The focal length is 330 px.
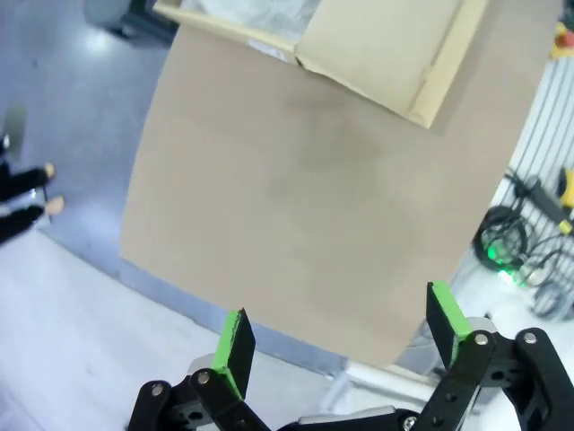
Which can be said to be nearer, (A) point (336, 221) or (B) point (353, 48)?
(B) point (353, 48)

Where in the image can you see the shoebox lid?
(376, 45)

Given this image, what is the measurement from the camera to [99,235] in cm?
169.6

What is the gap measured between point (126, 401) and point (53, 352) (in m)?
0.793

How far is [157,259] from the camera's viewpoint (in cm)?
59.3

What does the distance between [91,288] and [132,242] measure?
160.4 centimetres

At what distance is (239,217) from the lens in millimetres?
546

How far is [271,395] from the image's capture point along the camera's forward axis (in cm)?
183.6

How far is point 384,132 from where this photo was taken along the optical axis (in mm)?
475

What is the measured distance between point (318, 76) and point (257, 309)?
0.422 meters

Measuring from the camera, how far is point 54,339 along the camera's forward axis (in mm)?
2057

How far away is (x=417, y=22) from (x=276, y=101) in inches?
9.77

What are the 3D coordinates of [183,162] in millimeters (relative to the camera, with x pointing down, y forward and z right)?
(-101, 529, -183)

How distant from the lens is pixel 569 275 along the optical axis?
609 mm

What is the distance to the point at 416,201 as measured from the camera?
501mm

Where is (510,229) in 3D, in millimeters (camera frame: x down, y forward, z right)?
(17, 581, 466)
